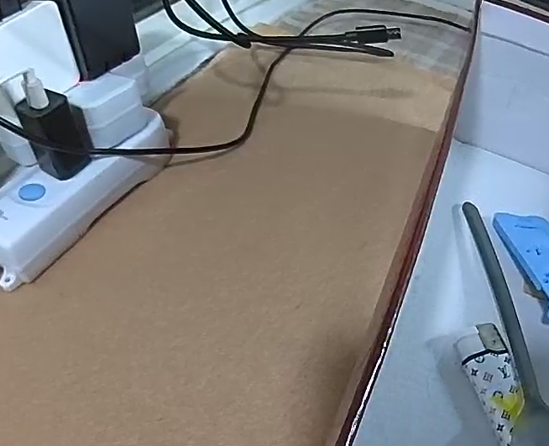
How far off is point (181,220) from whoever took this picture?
272 millimetres.
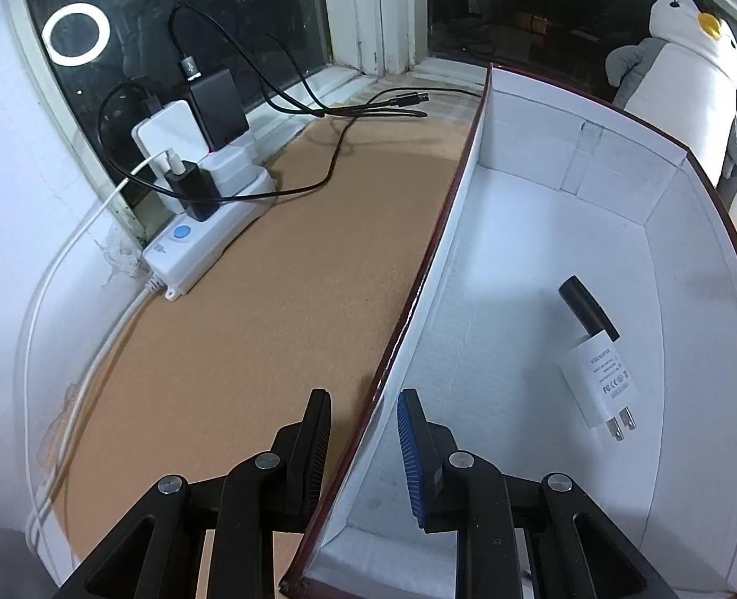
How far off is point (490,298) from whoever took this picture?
198 millimetres.
